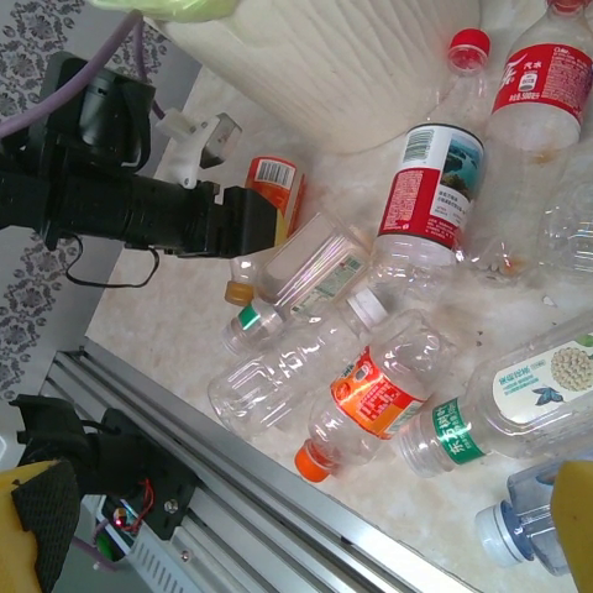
1. Give me the signed offset of the white leaf-print label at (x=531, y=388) from the camera along each of the axes x right, y down, z forward, in millimetres.
(122, 48, 268)
2. What move, in millimetres along the camera axes (x right, y down, z forward), would bring the gripper's fingertips exactly to the barcode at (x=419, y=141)?
(81, -156, 273)
